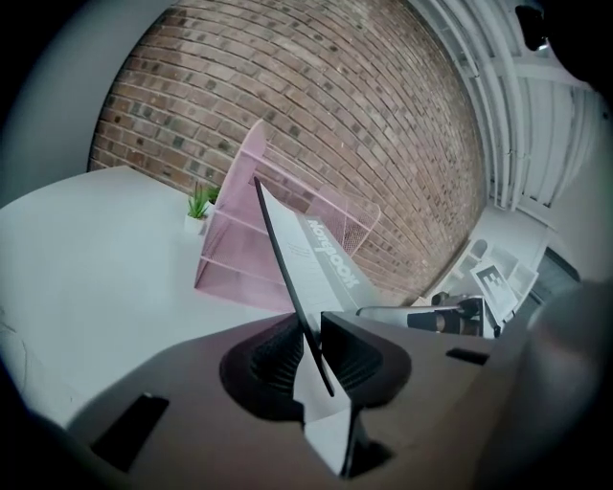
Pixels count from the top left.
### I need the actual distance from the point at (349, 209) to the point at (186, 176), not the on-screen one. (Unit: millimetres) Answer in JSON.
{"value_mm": 577}

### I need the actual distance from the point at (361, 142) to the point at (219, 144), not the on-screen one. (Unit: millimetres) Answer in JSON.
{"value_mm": 565}

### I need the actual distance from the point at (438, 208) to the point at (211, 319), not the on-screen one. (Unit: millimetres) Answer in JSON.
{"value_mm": 1449}

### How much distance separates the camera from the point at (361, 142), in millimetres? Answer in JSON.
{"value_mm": 534}

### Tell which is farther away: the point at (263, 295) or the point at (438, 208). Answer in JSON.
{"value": "point at (438, 208)"}

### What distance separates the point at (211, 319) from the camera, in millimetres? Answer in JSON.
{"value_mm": 194}

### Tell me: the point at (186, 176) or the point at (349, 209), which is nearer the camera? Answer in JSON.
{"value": "point at (349, 209)"}

